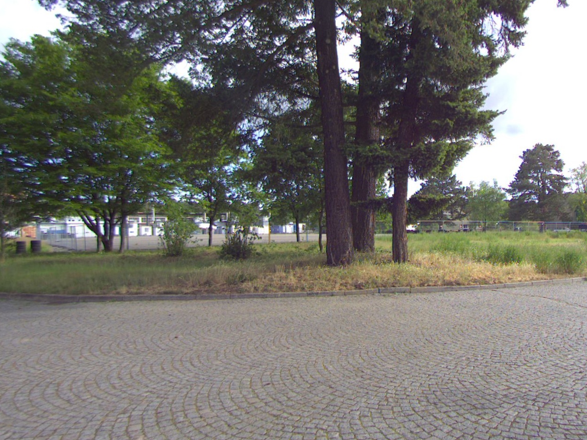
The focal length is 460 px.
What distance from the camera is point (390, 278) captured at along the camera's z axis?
11.6 metres

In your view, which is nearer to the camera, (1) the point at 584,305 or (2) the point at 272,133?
(1) the point at 584,305

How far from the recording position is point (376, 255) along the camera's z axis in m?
14.4

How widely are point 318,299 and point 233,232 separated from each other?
31.9 feet

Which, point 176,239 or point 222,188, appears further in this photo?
point 222,188

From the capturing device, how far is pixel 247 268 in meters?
12.1

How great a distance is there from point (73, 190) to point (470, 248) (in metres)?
20.8

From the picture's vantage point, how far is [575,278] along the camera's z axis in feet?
40.4

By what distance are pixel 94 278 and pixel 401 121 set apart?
9398 mm

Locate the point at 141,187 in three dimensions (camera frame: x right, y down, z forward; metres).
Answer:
(-7.58, -1.59, 24.16)

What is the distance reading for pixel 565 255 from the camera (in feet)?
44.9

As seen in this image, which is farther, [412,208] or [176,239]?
[176,239]

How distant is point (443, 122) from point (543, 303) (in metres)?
5.67

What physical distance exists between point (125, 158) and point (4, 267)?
8.43 metres

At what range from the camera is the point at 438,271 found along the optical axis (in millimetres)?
12172

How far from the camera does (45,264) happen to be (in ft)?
53.4

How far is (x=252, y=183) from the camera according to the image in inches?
504

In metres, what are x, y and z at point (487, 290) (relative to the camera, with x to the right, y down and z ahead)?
(4.49, 1.56, 10.21)

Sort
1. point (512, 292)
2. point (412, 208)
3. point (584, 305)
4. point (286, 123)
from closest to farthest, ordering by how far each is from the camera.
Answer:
point (584, 305)
point (512, 292)
point (412, 208)
point (286, 123)

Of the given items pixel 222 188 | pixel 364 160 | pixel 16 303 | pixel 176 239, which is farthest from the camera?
pixel 222 188

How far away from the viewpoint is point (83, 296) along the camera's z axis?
11.6 m

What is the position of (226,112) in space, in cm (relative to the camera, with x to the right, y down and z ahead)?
(-211, -331, 1501)

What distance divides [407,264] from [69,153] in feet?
73.8
